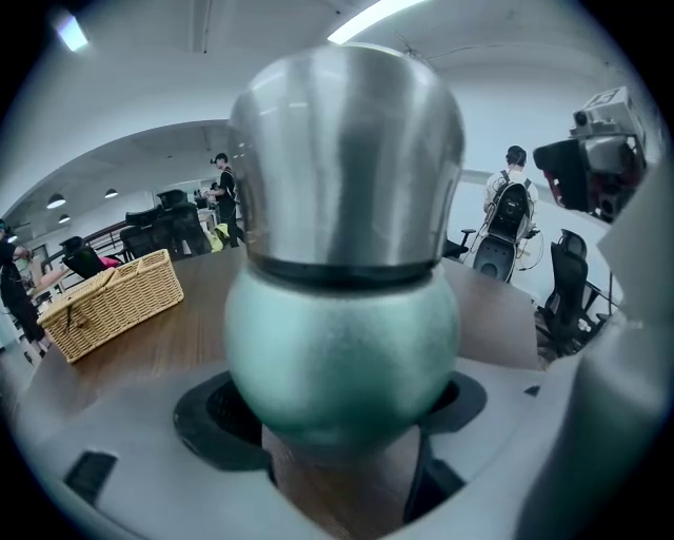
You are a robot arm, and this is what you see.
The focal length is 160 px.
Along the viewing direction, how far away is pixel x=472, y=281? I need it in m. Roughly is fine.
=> 0.36 metres
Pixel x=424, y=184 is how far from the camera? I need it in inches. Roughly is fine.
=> 2 inches
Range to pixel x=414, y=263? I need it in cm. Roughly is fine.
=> 7 centimetres
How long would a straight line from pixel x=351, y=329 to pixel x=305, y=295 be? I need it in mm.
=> 23 millimetres
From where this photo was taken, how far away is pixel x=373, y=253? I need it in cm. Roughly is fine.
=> 6 centimetres
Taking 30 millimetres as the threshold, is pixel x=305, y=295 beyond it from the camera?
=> yes
